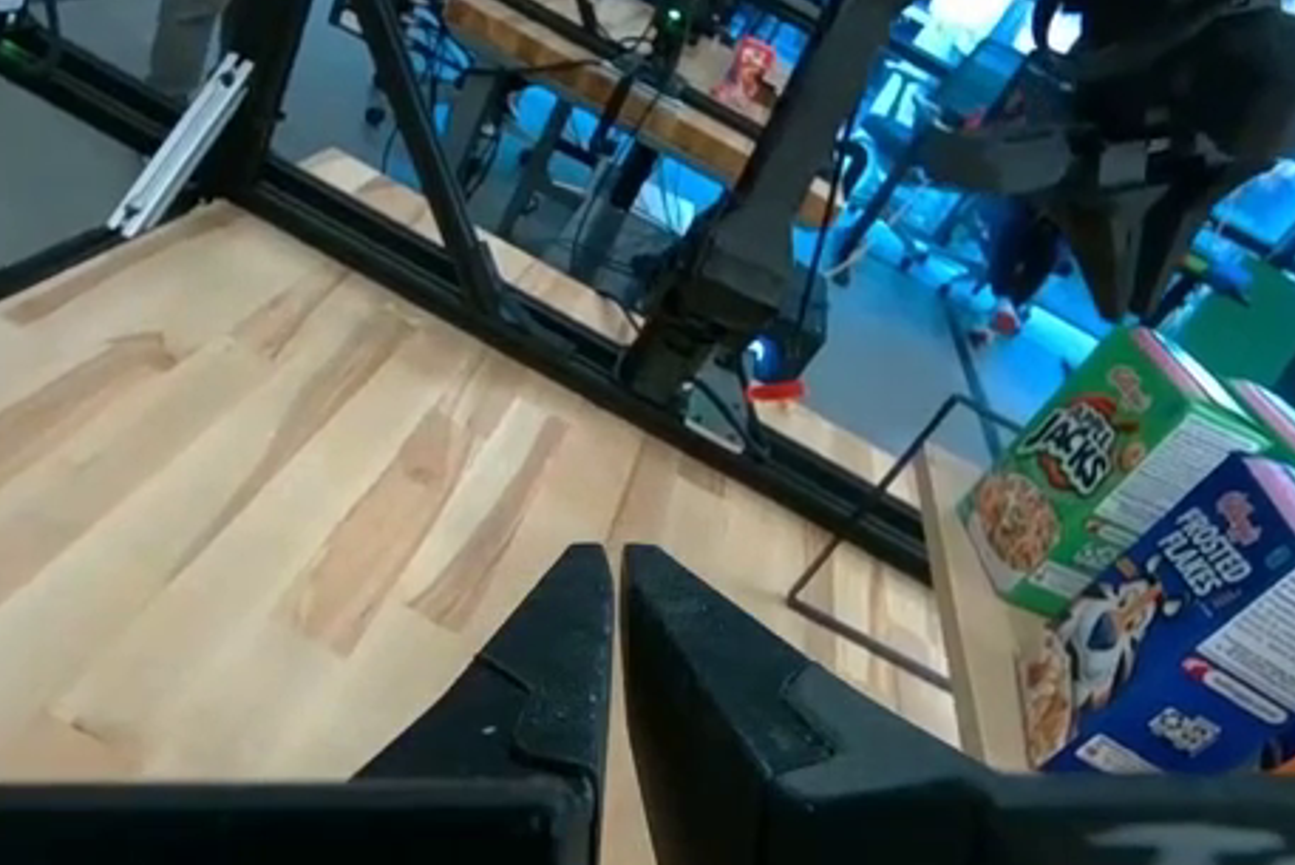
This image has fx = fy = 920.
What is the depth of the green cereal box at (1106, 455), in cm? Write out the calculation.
Physical size: about 12.6 cm
Endpoints: (981, 558), (1205, 374)
Apparent size = sqrt((1205 - 981)^2 + (558 - 374)^2) = 290 px
Depth = focal length * physical size / apparent size = 920 * 12.6 / 290 = 40.0 cm
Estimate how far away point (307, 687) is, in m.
0.412
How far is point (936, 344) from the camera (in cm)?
406.3
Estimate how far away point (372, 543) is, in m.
0.500
